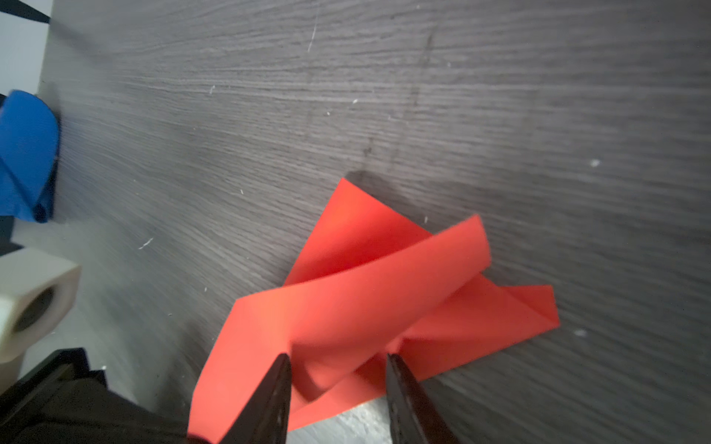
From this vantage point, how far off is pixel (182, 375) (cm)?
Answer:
16.0 cm.
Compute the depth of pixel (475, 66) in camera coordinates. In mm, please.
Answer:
90 mm.
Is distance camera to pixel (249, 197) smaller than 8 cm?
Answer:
Nope.
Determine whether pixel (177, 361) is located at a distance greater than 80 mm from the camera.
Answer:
Yep.
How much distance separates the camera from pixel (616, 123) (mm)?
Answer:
71 mm.
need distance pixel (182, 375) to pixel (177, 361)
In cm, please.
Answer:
0.9 cm.
